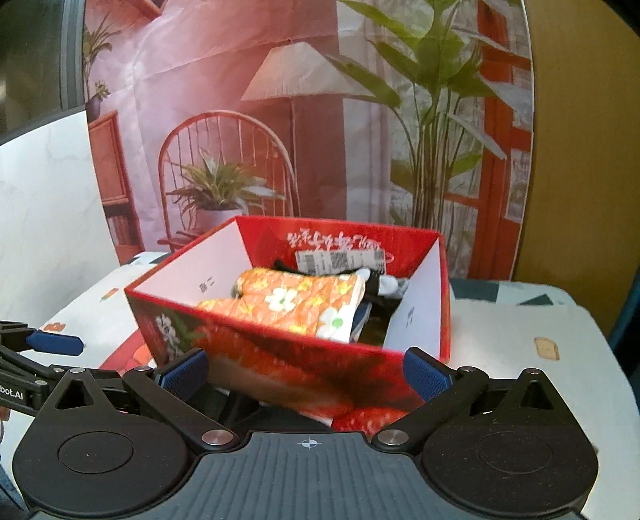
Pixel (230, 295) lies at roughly 441 millimetres from the camera.
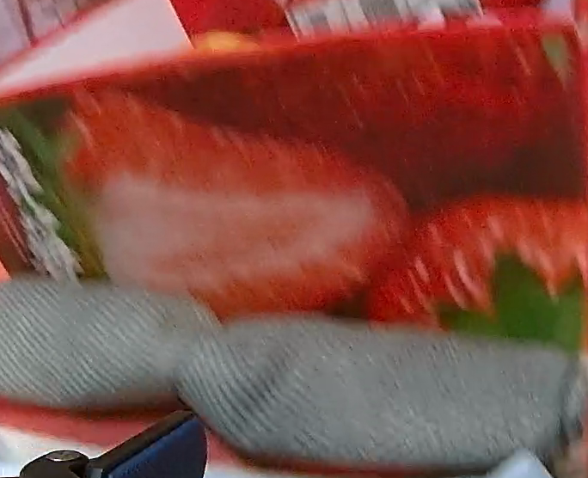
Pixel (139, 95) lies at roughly 230 millimetres from the camera.
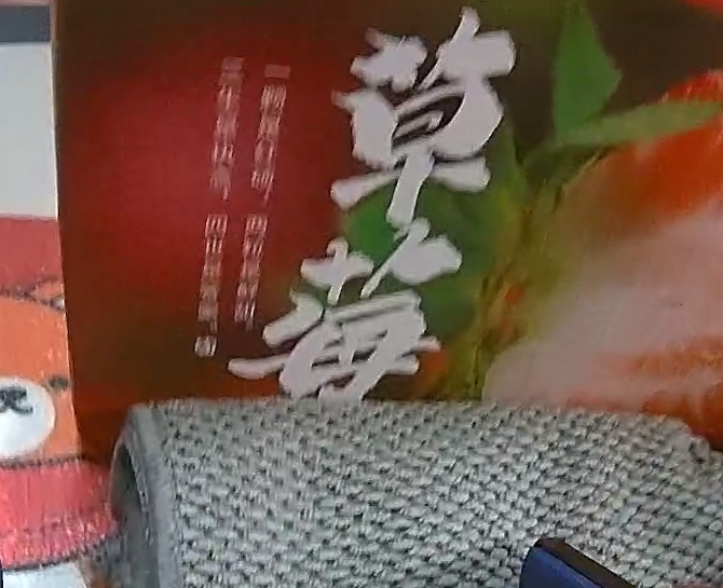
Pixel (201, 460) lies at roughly 143 millimetres from the camera.
